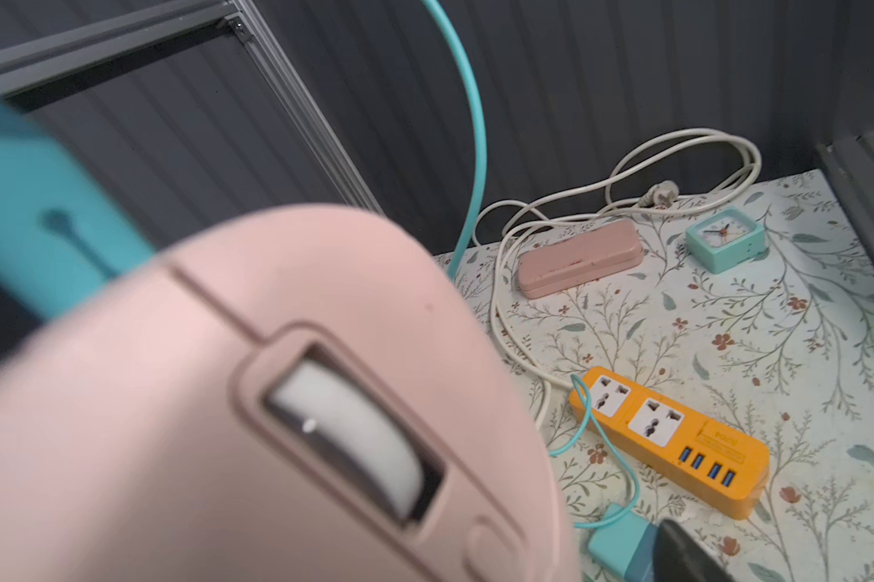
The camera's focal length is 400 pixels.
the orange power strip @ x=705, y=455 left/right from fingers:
0.162 metres right
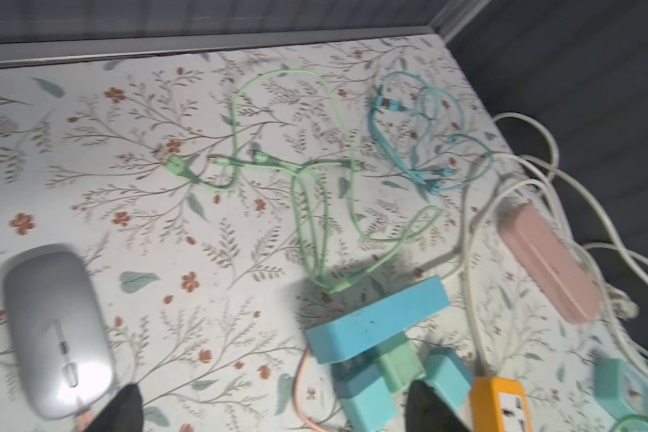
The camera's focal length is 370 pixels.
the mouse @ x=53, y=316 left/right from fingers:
0.156 metres left
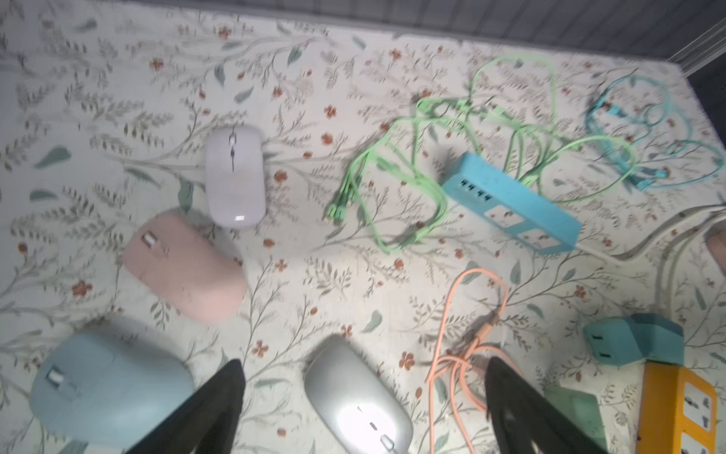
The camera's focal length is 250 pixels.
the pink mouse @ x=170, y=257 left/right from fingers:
0.165 metres left
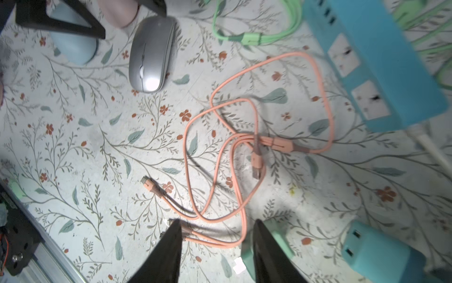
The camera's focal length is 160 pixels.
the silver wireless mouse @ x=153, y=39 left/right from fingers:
0.096 metres left
